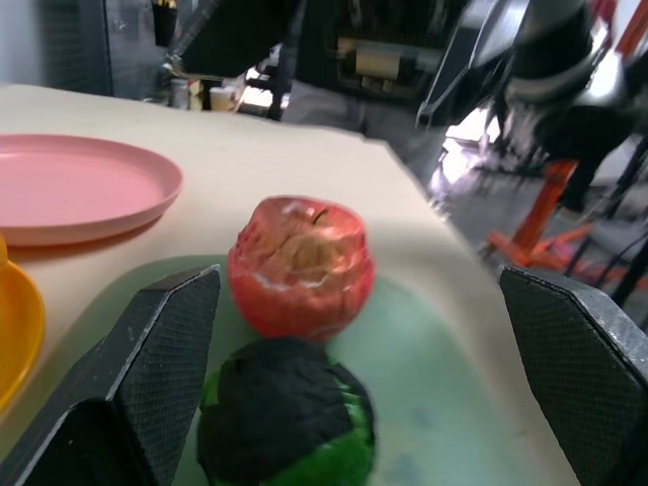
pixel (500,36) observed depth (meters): 0.103
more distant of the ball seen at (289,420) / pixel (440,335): pixel (440,335)
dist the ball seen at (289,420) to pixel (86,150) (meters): 0.392
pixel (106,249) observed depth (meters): 0.270
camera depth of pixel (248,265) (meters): 0.190
